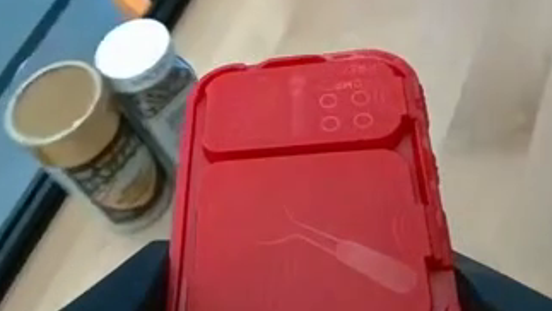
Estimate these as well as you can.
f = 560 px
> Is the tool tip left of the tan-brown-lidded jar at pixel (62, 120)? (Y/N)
N.
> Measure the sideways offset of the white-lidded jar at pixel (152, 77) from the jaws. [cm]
Left by 5.6 centimetres.
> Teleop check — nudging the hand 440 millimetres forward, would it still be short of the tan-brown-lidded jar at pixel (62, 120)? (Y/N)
N.
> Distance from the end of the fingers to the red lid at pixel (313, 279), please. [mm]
20 millimetres.
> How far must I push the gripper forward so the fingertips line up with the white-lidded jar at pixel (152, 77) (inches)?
8.5 inches.
